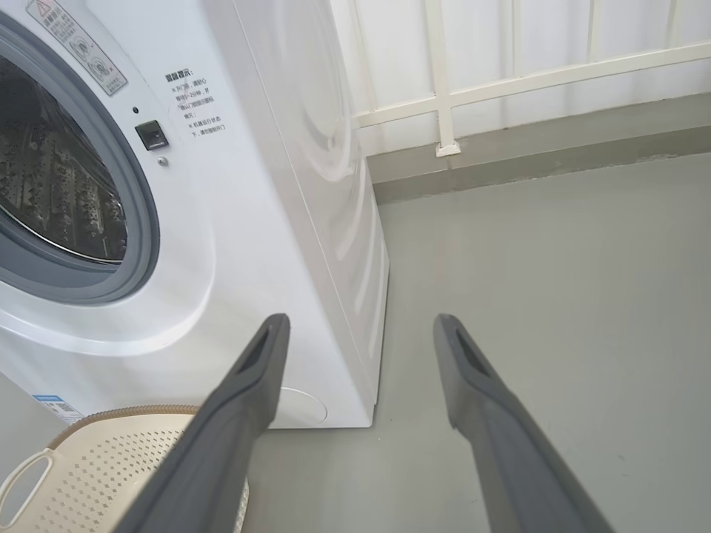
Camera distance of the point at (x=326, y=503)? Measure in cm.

Roughly 45.8 centimetres.

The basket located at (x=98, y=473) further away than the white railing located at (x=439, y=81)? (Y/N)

N.

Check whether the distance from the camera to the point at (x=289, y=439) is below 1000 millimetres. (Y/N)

Y.

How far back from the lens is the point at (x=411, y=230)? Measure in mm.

Roughly 922 millimetres.

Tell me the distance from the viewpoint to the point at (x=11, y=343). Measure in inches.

Roughly 19.0 inches.

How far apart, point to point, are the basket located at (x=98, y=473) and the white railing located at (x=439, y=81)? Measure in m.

Roughly 1.055 metres.

